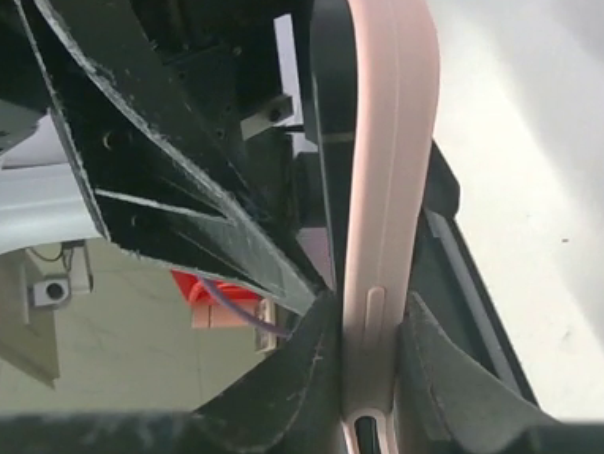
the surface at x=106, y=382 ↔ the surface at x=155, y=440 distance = 2861 mm
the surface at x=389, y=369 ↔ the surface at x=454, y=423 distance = 50 mm
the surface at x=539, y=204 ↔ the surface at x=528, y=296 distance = 47 mm
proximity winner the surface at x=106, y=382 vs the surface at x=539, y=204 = The surface at x=539, y=204
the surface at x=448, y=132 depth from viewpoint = 389 mm
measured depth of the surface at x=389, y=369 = 122 mm
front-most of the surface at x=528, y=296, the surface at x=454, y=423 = The surface at x=454, y=423
